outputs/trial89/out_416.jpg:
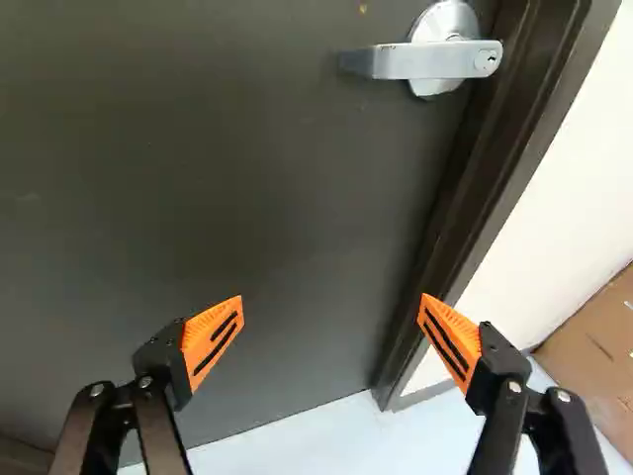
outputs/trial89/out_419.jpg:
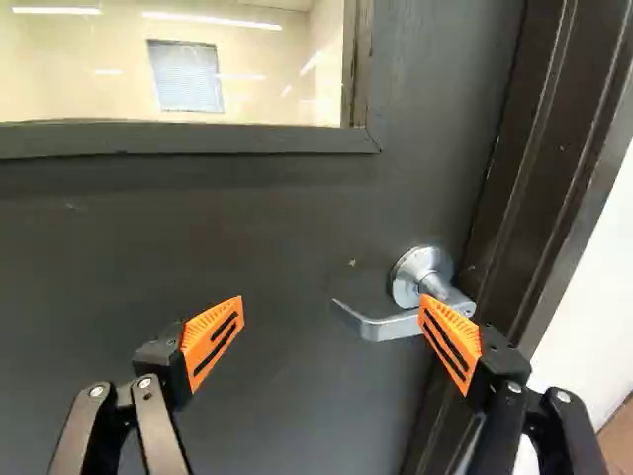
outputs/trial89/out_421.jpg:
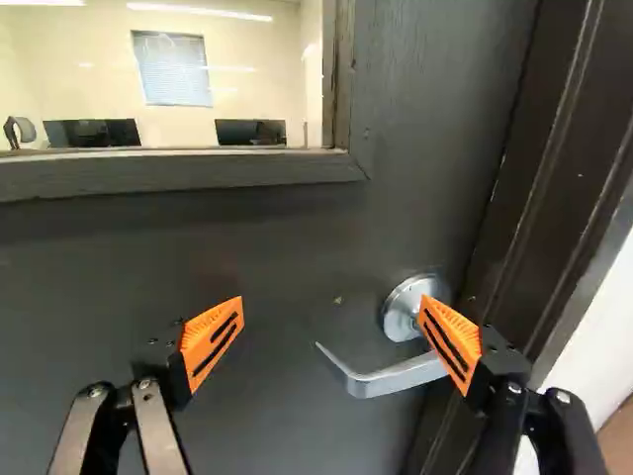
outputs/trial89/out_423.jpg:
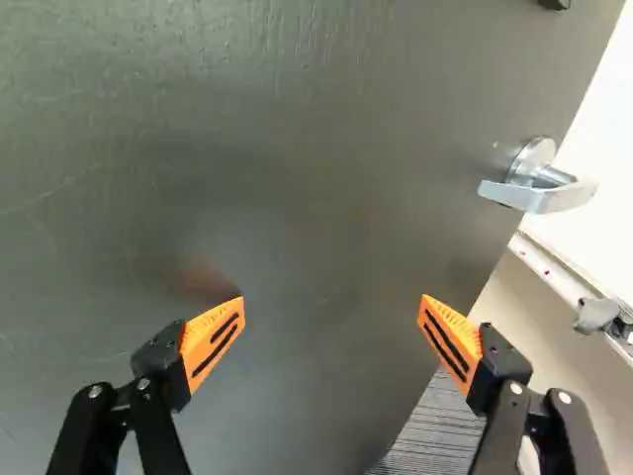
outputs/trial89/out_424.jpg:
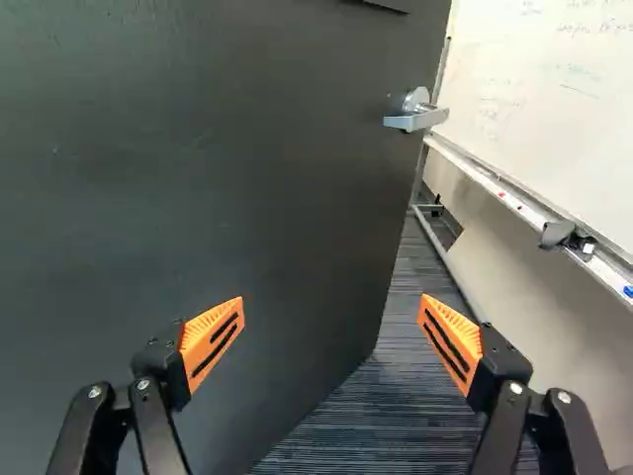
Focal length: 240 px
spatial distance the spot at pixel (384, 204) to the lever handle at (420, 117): 19.8 centimetres
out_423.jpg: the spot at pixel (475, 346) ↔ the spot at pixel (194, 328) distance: 15.5 centimetres
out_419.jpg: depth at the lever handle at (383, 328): 21.1 centimetres
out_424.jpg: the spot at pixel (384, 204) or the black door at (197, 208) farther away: the spot at pixel (384, 204)
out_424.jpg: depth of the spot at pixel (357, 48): 31.6 centimetres
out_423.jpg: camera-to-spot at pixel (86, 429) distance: 8.4 centimetres
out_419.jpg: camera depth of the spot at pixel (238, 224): 20.2 centimetres
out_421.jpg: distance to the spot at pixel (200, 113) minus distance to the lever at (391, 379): -3.0 centimetres
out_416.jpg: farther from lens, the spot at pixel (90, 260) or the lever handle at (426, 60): the spot at pixel (90, 260)
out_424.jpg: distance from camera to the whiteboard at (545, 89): 76.5 centimetres
